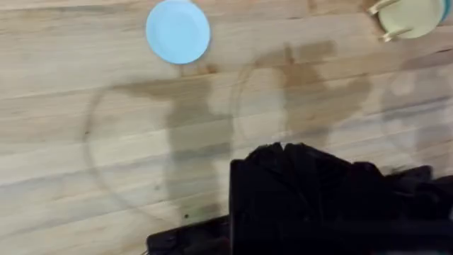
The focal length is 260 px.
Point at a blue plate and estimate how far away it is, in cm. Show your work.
Pixel: (178, 30)
Endpoints: (146, 32), (209, 32)
Apparent size = 209 − 146 = 63 px
Real size ≈ 11.5 cm
Depth = focal length × real size / apparent size = 260 × 11.5 / 63 = 47.5 cm
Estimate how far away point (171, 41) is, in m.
0.473
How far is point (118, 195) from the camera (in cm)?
48.0
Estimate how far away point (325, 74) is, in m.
0.559
